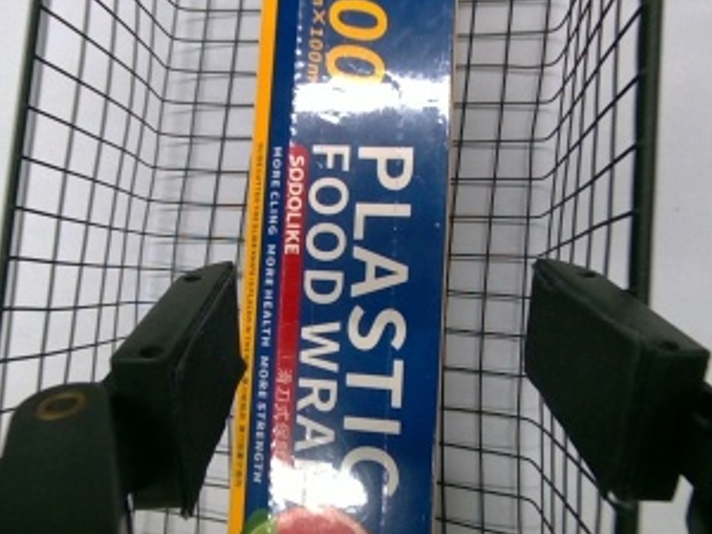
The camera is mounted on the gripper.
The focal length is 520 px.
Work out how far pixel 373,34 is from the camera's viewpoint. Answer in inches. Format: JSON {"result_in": 5.0}
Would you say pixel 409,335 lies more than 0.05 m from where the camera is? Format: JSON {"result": true}
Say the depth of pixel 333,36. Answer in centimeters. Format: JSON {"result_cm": 12.9}
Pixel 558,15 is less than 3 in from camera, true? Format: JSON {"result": false}
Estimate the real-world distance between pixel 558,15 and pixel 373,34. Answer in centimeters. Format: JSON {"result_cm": 8.9}
